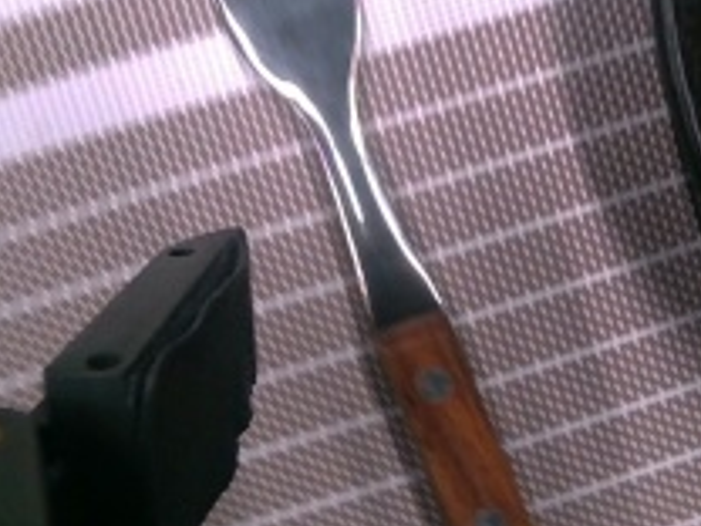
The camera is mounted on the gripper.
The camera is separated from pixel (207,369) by 8.2 cm.
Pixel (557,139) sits 13.2 cm from the camera.
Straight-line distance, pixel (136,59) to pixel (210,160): 2.2 cm.
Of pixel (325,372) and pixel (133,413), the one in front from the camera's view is pixel (133,413).
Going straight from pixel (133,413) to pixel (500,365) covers 8.4 cm.
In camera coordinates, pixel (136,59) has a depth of 13.4 cm.
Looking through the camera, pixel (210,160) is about 13.5 cm away.
